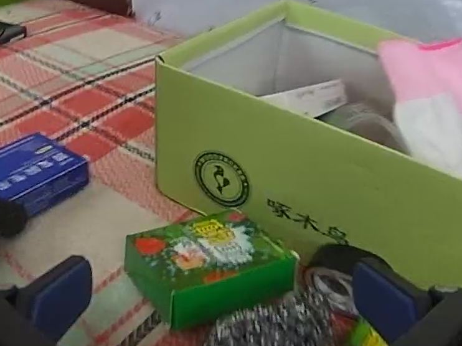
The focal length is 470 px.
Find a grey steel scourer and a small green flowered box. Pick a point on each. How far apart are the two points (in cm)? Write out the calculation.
Grey steel scourer: pixel (269, 343), depth ~ 16.0 cm
Small green flowered box: pixel (207, 262), depth ~ 19.7 cm
Offset across the image ~ 3.3 cm
Depth offset = 19.7 - 16.0 = 3.7 cm
Distance = sqrt(offset across the image**2 + depth offset**2) = sqrt(3.3**2 + 3.7**2) = 5.0 cm
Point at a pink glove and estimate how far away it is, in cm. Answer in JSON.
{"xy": [431, 94], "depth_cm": 25.8}
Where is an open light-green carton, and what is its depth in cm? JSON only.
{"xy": [344, 195], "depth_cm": 20.7}
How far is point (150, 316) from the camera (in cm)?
20.4
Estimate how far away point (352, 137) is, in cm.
19.1
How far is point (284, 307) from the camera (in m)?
0.173
